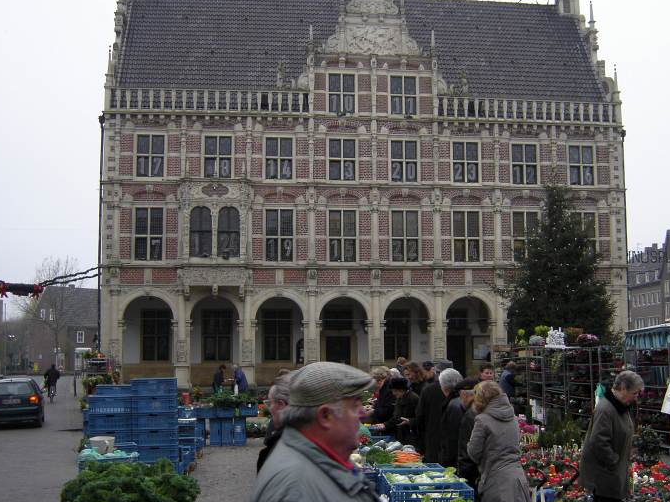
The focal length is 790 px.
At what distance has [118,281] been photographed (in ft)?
109

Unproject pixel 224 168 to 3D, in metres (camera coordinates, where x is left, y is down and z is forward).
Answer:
(4.73, -3.53, 34.12)

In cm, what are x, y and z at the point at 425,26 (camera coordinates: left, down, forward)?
(-446, -1105, 3936)

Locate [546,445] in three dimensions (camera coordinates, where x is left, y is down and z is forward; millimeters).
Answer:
(-3851, 3542, 14398)

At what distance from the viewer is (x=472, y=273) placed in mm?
34903

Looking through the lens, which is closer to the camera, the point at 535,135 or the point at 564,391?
the point at 564,391

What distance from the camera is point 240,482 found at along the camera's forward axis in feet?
43.5

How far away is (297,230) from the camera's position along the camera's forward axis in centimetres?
3419

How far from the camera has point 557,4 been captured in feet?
136

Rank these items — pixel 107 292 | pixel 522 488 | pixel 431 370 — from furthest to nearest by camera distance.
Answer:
pixel 107 292
pixel 431 370
pixel 522 488

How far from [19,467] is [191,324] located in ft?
63.6

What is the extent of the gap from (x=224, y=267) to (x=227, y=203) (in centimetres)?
269

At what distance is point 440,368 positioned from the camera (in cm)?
1093

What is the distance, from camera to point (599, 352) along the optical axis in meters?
17.0

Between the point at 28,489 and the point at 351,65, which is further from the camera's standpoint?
the point at 351,65

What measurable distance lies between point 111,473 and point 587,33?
122 feet

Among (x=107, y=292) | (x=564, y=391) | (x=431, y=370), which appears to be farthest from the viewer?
(x=107, y=292)

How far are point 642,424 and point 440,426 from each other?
859 centimetres

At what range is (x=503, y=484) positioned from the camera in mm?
7178

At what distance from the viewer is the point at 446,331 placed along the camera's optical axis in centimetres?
3523

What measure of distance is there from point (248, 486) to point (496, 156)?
25365mm

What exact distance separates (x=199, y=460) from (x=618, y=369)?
28.7 feet

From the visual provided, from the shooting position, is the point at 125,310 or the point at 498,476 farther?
the point at 125,310
